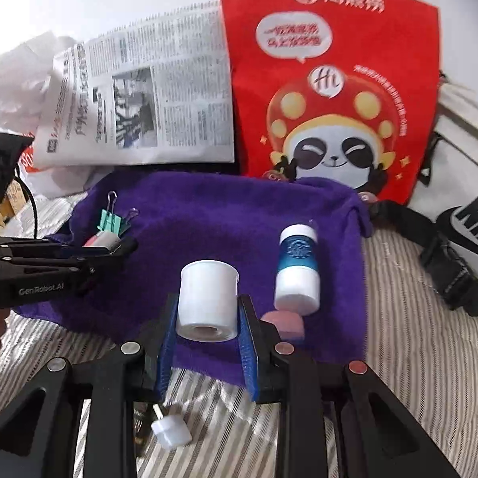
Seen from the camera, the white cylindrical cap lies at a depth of 103 millimeters.
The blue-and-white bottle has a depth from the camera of 182 millimeters.
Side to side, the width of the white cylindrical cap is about 26 millimeters.
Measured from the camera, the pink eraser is 167 millimeters away.
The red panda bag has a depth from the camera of 186 millimeters.
